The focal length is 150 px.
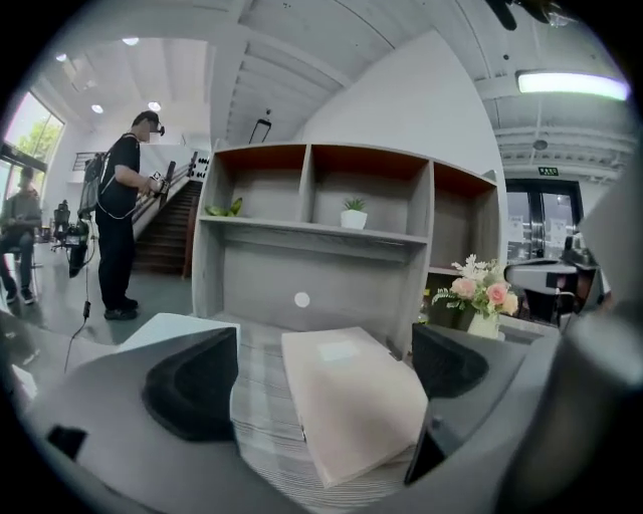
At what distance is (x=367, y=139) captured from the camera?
2.937 feet

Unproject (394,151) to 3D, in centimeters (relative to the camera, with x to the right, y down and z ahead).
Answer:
(16.9, -25.4, 30.6)

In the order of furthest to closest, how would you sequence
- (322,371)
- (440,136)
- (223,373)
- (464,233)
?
(440,136), (464,233), (322,371), (223,373)

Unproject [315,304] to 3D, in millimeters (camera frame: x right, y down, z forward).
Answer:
(-27, 159, 471)

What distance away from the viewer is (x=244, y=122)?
180.6 centimetres

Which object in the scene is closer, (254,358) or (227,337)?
(227,337)

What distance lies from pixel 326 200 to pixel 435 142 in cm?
65.4

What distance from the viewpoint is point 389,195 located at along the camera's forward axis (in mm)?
438

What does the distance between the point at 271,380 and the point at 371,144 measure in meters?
1.26

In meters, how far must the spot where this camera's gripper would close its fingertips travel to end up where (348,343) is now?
0.29

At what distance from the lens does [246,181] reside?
0.48m

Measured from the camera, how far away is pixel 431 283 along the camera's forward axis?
38.9cm

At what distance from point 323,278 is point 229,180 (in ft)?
1.55

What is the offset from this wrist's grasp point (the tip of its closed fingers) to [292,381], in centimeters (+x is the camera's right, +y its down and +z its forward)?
(-6.2, 16.3, 10.1)

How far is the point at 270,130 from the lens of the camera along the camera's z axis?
6.631 ft

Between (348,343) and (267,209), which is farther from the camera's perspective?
(267,209)

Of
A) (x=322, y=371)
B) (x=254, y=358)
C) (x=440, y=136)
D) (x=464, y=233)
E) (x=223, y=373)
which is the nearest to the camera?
(x=223, y=373)

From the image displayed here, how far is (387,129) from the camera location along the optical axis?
0.76m

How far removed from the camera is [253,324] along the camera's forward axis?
0.46m

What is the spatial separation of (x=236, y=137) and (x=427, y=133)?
10.051ft

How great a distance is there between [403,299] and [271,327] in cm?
42.6

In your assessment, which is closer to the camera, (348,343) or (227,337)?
(227,337)

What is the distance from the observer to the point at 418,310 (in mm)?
315

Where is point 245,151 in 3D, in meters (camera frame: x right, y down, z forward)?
(-0.226, -0.301, 0.356)

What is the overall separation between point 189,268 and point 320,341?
349.9 centimetres

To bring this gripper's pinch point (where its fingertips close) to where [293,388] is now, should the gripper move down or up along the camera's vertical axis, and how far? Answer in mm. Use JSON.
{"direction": "down", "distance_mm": 164}

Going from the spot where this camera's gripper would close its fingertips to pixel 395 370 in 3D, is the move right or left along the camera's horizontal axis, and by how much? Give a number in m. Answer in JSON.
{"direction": "right", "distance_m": 0.136}
